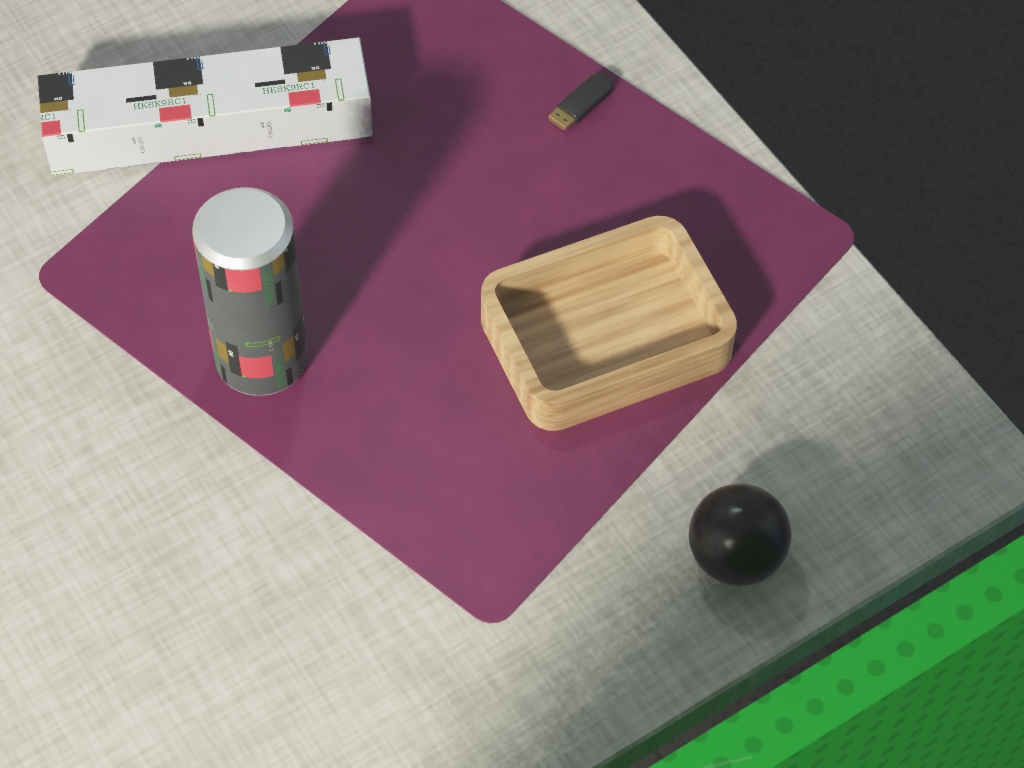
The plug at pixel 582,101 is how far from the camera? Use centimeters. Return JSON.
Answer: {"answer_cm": 140}
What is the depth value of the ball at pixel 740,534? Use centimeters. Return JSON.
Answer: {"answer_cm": 120}
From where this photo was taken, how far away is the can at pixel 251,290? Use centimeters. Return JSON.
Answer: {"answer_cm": 121}
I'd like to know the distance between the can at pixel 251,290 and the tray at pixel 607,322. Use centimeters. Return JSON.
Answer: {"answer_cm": 23}
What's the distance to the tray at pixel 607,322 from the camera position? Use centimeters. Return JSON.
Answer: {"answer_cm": 133}
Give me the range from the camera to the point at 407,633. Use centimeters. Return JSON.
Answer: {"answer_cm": 122}
